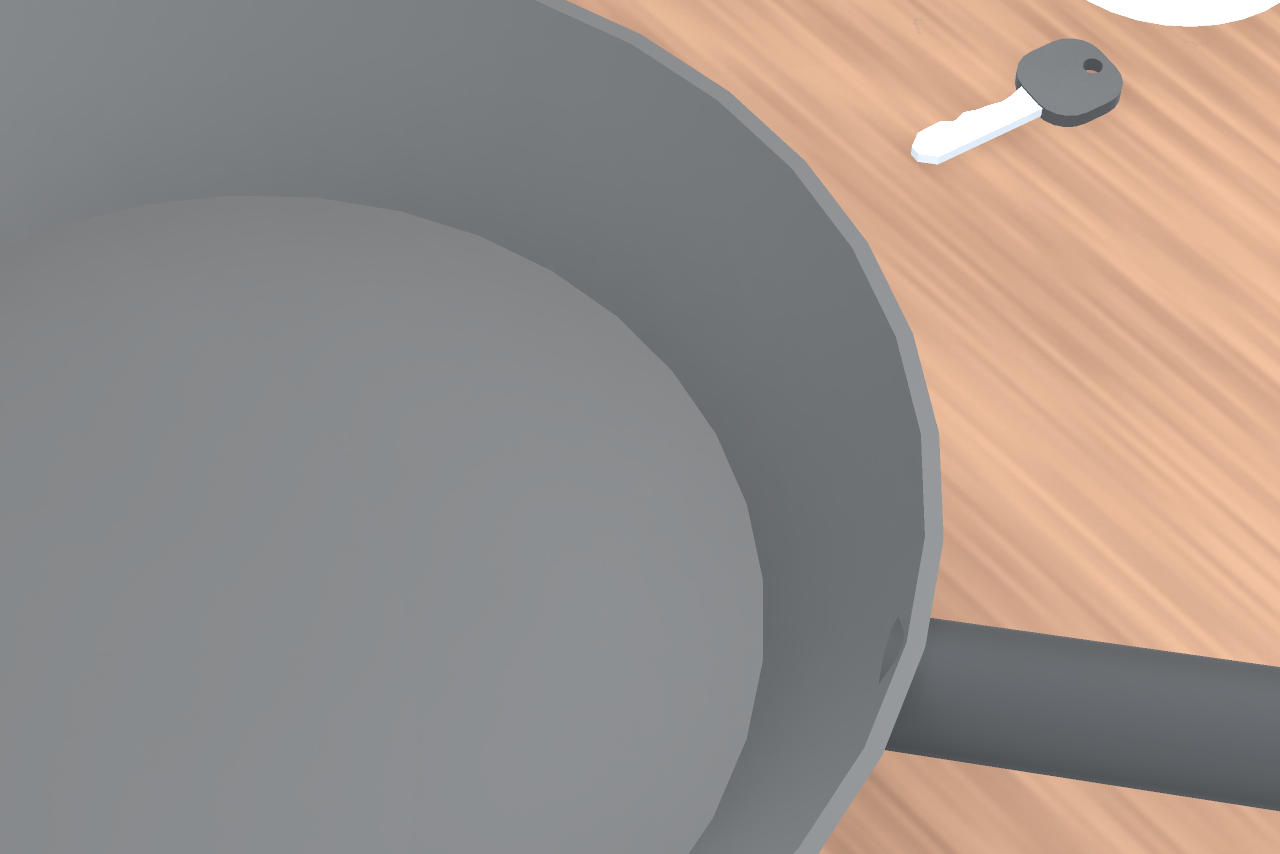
How far does the camera sit from the key located at (1038, 93)? Measure in inches.
24.0 in
checking depth order, the spot at (1149, 1) or the spot at (336, 819) nearer the camera?
The spot at (336, 819)
What distance separates the spot at (147, 177) from the camera? Measure in inches.
23.1 in
Distance of the spot at (586, 180) from the lens? Measure in inches.
22.5 in
So how far is the key located at (1038, 93) from the spot at (481, 605)? Measure in inches.
6.3 in
Which is the far one, the spot at (455, 208) or the spot at (876, 581)?
The spot at (455, 208)
Work out how far the spot at (481, 605) is from the camera's viewpoint. Measure in inches.
21.1 in
